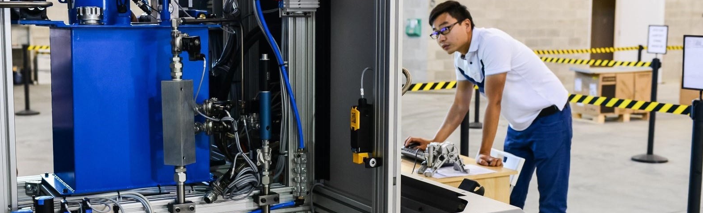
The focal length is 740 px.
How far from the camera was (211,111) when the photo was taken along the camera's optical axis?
1.83 meters

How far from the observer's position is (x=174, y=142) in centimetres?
173

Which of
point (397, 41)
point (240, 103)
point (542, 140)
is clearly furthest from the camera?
point (542, 140)

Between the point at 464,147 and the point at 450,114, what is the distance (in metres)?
1.61

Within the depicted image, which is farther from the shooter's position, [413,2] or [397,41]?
[413,2]

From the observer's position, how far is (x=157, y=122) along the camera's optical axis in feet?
5.95

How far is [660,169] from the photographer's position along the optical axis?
5562 millimetres

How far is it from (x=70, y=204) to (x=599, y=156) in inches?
201

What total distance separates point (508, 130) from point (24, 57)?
6.55 meters

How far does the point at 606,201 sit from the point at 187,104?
3.57 metres

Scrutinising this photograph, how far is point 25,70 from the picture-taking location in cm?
770

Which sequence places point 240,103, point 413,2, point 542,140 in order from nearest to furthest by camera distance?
point 240,103
point 542,140
point 413,2

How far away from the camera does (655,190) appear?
4.91 m

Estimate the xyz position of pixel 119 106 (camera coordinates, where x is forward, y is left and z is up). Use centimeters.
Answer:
(176, 55, 0)

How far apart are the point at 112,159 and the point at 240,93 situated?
0.52 metres

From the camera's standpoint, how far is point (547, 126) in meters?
3.25

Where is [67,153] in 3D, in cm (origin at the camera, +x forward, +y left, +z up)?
(183, 70, -12)

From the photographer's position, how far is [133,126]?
179 cm

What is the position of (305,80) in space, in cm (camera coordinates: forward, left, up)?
(188, 12, 7)

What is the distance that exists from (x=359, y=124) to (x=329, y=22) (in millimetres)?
341

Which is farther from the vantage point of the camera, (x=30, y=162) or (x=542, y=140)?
(x=30, y=162)

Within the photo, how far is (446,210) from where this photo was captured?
2.01m
